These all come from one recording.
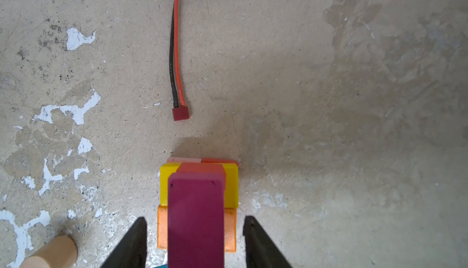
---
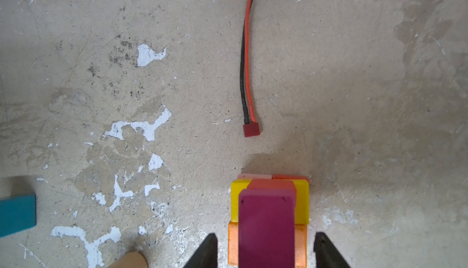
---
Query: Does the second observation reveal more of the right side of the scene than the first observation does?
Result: No
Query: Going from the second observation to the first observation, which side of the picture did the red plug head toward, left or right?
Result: Left
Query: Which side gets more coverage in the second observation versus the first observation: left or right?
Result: Left
